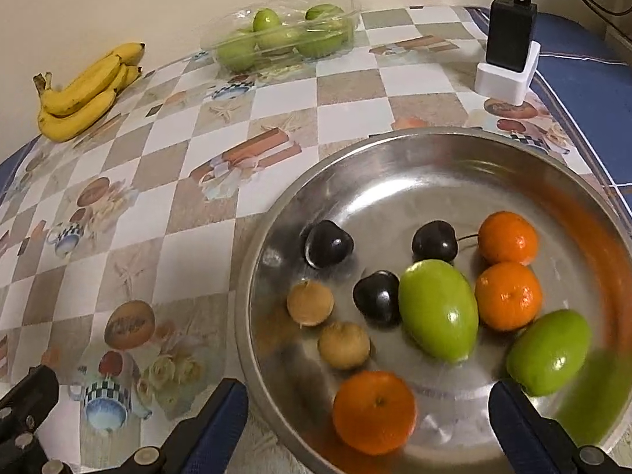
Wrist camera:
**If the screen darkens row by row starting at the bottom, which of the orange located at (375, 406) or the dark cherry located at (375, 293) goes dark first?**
The orange

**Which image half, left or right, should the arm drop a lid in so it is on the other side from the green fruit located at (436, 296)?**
Left

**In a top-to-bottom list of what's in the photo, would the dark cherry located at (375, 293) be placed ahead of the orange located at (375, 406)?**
Yes

